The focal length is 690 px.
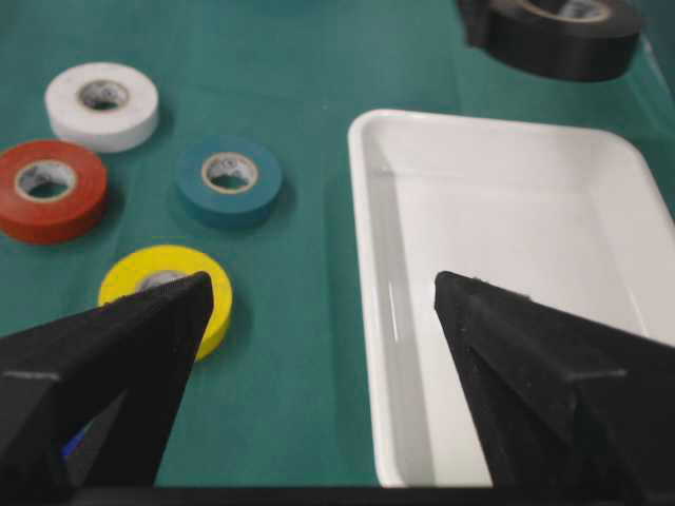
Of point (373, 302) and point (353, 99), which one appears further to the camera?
point (353, 99)

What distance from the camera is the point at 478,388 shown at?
0.129 metres

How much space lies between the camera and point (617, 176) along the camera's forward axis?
1.676 ft

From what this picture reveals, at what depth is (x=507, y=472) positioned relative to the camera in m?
0.115

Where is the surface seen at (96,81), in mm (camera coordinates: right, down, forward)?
(-169, -129, 488)

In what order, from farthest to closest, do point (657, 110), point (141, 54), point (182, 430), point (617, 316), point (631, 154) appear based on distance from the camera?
point (657, 110) → point (141, 54) → point (631, 154) → point (617, 316) → point (182, 430)

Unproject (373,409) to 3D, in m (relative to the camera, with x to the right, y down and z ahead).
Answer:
(0.021, 0.075, 0.347)

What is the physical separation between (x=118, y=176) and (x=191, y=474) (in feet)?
0.703

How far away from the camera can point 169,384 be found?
131 millimetres

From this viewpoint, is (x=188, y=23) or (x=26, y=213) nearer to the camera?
(x=26, y=213)

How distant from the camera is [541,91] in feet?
1.984

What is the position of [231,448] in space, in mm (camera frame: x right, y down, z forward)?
(-54, 98, 360)

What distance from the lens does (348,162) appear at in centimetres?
50.8

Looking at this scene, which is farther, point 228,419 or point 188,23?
point 188,23

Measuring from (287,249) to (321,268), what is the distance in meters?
0.026

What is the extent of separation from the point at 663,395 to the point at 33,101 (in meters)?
0.500

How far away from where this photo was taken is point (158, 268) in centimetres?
39.9

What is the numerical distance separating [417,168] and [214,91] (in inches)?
6.63

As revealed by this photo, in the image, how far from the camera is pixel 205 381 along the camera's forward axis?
38.2 cm

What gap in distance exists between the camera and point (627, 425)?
0.257ft

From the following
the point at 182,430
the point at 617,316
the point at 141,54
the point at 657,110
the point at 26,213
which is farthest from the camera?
the point at 657,110

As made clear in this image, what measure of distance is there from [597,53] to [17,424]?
0.317 meters

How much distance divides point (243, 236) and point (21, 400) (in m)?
0.368
